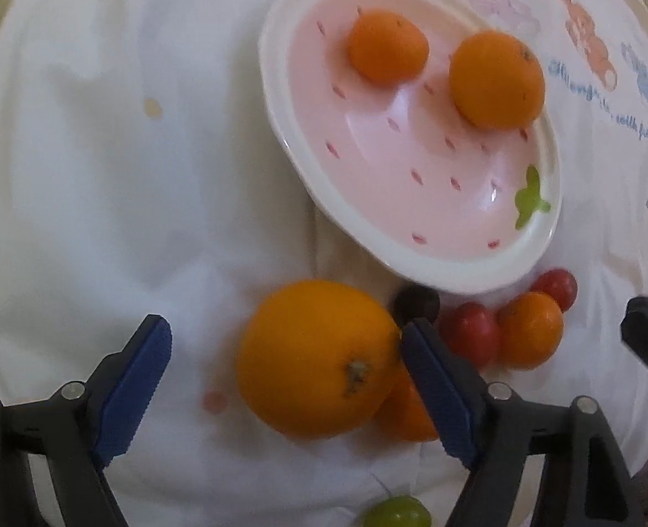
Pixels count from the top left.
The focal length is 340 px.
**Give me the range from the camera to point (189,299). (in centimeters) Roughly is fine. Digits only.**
13

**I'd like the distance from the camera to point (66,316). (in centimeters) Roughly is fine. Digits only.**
11

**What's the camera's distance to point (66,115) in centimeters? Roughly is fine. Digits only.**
10

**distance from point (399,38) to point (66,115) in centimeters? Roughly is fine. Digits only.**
16

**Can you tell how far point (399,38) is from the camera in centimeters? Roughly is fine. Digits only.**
14

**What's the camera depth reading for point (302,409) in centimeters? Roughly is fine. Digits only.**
10

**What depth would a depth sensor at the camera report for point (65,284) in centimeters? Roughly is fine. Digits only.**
11

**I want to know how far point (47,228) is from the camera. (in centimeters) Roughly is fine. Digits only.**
10

